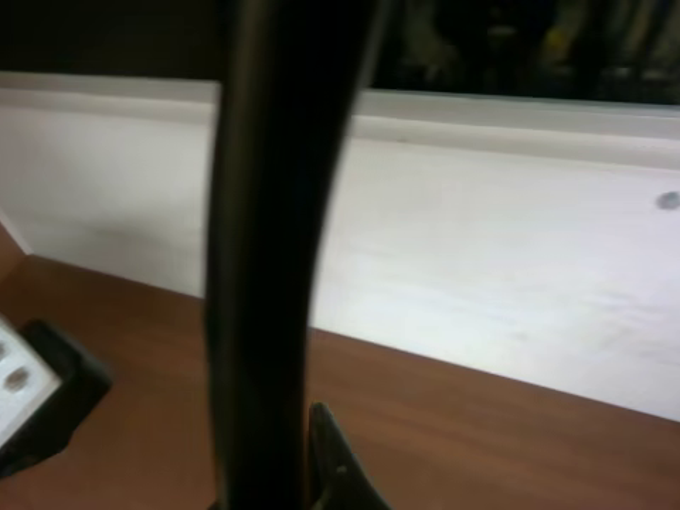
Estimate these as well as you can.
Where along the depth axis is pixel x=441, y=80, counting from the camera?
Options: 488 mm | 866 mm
488 mm
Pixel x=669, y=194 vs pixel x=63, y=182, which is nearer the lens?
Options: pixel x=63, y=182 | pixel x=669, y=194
pixel x=669, y=194
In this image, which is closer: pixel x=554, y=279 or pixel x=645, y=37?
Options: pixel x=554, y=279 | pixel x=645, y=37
pixel x=645, y=37
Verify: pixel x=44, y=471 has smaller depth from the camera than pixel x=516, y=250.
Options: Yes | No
No
